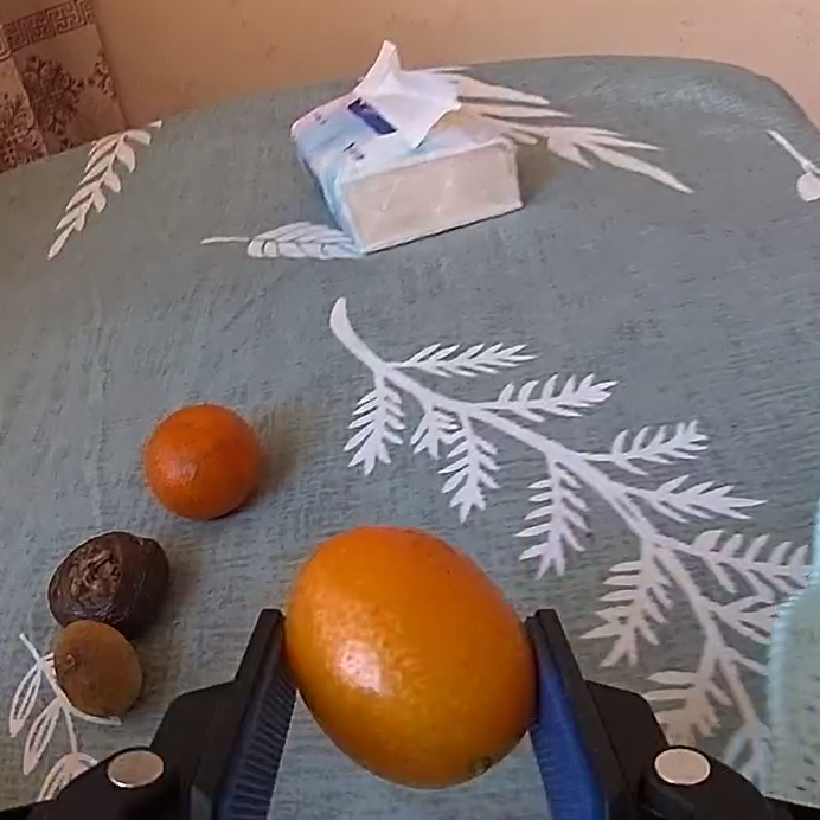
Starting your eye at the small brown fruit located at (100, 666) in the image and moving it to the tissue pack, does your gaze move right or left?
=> right
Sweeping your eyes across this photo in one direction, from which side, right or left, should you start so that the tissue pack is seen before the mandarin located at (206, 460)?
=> right
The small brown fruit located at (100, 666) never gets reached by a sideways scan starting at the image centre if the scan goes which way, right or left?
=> right
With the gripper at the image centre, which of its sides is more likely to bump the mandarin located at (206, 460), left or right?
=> left
